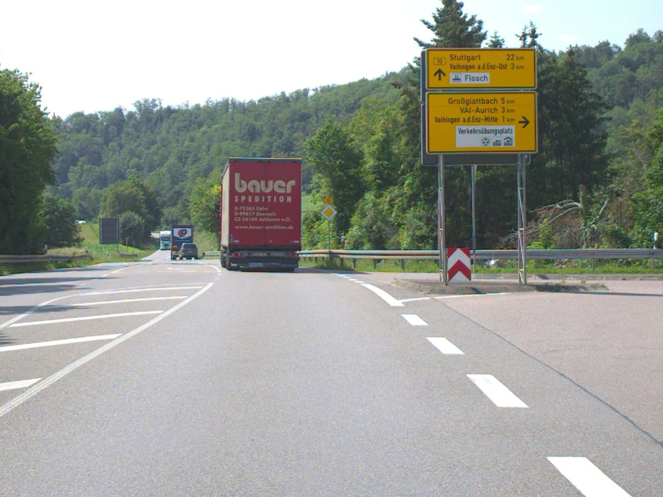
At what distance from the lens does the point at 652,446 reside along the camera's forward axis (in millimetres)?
11834

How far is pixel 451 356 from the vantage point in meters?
19.6

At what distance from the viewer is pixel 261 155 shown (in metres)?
60.2

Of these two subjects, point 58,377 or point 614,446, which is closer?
point 614,446

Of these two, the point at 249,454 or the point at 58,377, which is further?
the point at 58,377

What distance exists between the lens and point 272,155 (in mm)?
60231

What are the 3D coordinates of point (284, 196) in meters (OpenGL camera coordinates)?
(-1.63, 1.77, -60.31)

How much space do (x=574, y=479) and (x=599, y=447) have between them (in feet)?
5.12

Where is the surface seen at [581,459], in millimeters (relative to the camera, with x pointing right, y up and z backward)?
(1576, -1321, -11129)

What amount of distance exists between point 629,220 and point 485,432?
2441 inches

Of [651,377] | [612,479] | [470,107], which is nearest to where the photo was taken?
[612,479]

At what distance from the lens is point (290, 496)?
953 centimetres

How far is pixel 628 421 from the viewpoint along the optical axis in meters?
13.4

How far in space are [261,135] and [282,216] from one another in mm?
2861

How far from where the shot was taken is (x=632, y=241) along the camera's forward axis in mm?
65156

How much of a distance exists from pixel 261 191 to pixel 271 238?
1661 mm

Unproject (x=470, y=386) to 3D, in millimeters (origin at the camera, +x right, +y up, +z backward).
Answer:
(1248, -1240, -15868)

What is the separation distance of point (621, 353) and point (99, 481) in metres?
11.7

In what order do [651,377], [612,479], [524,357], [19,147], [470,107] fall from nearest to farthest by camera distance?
[612,479]
[651,377]
[524,357]
[470,107]
[19,147]

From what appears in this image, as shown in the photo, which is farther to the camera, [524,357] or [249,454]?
[524,357]

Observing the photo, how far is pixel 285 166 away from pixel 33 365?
42721 millimetres

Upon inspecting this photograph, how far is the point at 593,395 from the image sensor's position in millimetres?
15234

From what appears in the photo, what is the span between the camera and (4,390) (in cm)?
1525
